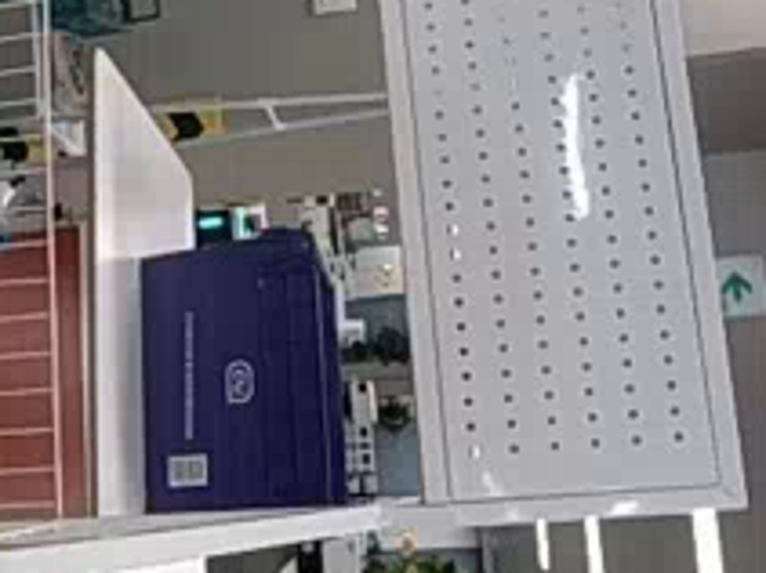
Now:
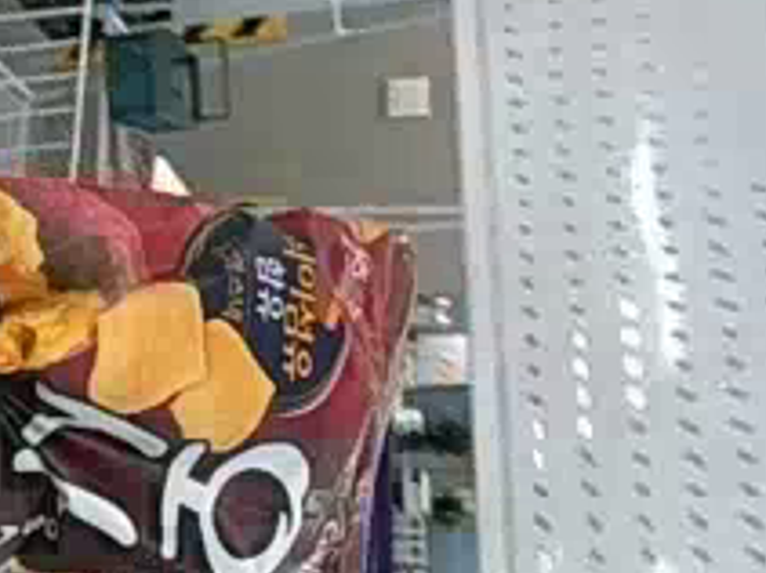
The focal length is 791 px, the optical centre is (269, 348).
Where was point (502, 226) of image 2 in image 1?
[415, 48]
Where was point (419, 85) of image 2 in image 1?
out of view
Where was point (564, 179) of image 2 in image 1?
[463, 7]
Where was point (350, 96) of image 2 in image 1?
out of view
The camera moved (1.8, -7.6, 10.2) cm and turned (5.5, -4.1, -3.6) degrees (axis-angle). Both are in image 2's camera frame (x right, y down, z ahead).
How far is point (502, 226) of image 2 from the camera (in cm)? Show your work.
In image 1: (415, 48)
Lens distortion: small
With the camera's turn undone = (415, 48) rotated by (-5.5, 4.1, 3.6) degrees = (485, 139)
Disparity in y = 139 − 226 = -87 px
Pixels from centre = 139 − 348 = -209 px
Depth = (focal length × move down − pixels from centre × move ahead) ÷ disparity = (791 × (-7.6) − (-209) × 10.2) ÷ (-87) = (-6011.6 − (-2131.8)) ÷ (-87) = -3879.8 ÷ (-87) = 44.6 cm
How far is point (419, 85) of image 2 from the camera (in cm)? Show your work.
In image 1: out of view, so can't triangulate
Estimated depth ≈ 230.1 cm
